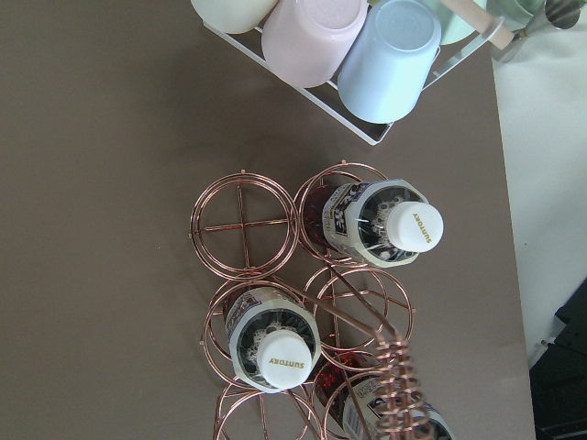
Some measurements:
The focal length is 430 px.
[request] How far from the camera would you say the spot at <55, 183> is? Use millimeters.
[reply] Around 431 mm.
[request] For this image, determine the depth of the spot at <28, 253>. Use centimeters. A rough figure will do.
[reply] Around 43 cm.
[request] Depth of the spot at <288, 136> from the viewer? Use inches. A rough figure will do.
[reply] About 18 in.
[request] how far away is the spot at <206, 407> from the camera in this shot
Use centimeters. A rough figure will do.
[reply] Somewhere near 45 cm.
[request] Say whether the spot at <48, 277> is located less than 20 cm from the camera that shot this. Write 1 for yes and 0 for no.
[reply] 0
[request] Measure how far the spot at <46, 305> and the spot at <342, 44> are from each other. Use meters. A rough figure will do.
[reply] Roughly 0.38 m in a straight line.
